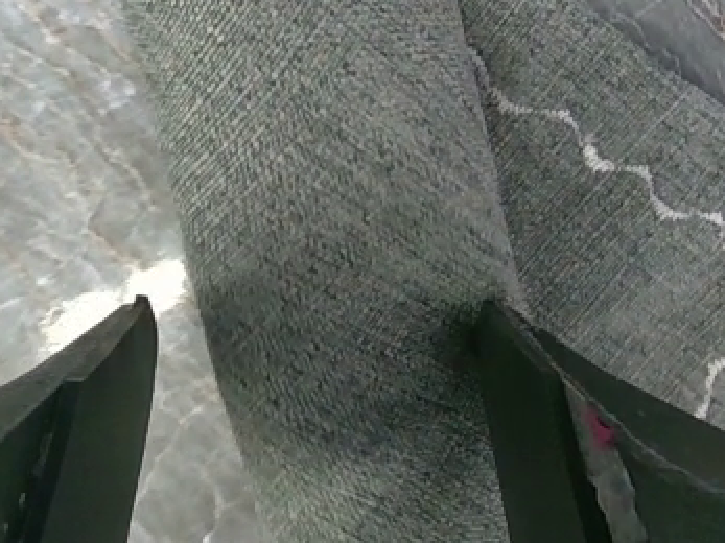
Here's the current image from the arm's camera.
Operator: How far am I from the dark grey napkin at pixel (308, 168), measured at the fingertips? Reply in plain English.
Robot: The distance from the fingertips to the dark grey napkin at pixel (308, 168) is 29 mm.
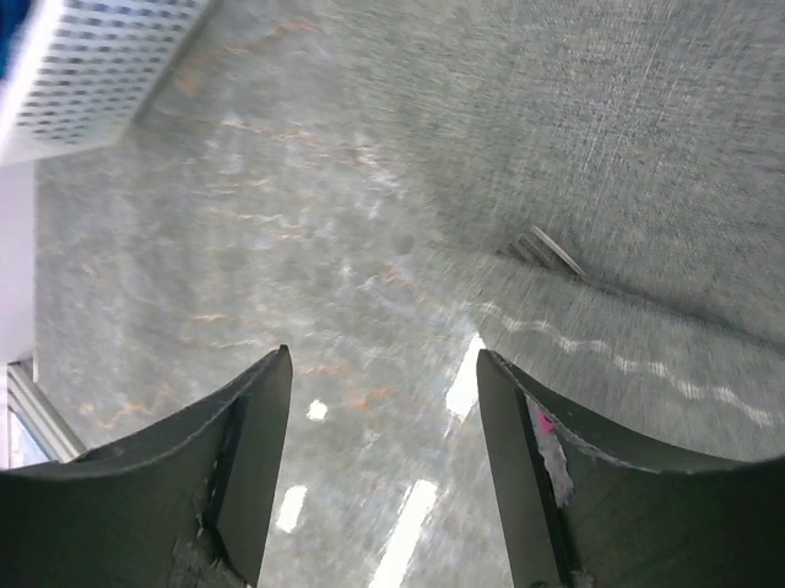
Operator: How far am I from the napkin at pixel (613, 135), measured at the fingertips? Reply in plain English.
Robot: The distance from the fingertips to the napkin at pixel (613, 135) is 132 mm.
